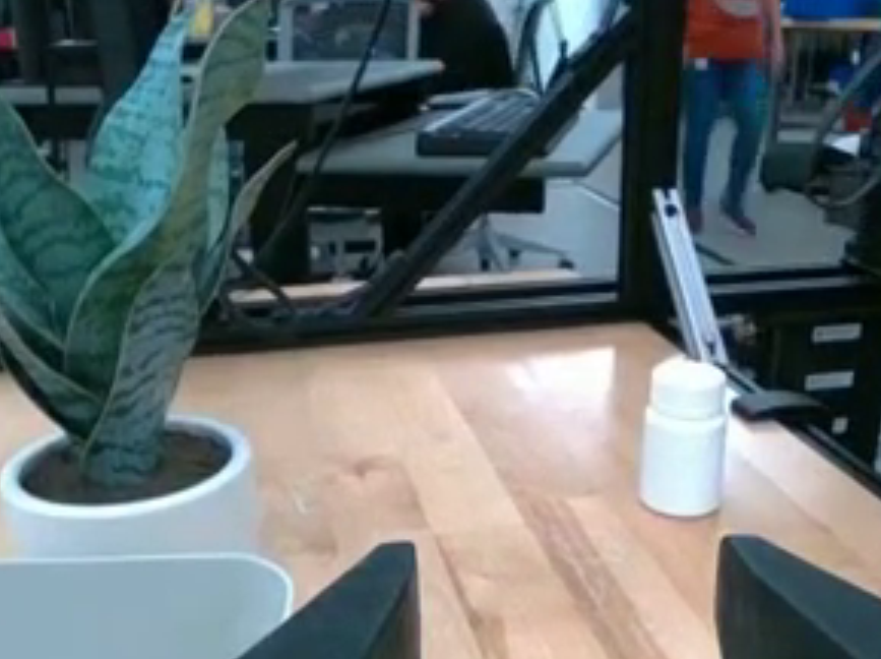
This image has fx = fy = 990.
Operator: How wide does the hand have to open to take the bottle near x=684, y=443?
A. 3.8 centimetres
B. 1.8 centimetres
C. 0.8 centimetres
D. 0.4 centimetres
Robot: A
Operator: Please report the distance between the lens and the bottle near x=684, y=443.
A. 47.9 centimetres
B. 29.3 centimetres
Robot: A
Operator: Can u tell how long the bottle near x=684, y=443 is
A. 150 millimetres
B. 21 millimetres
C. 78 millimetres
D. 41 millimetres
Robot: C
